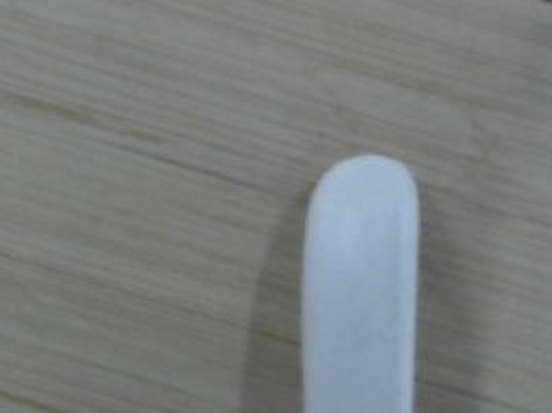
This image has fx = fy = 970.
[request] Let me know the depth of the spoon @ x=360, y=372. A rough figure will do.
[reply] I'd estimate 15 cm.
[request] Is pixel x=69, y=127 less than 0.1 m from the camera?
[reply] No
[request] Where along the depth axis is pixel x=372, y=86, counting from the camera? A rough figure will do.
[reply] 16 cm.
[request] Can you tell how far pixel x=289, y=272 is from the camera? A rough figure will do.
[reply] It's roughly 16 cm from the lens.
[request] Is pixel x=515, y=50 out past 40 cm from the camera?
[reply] No
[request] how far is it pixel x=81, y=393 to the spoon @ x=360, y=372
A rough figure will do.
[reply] That's roughly 5 cm.
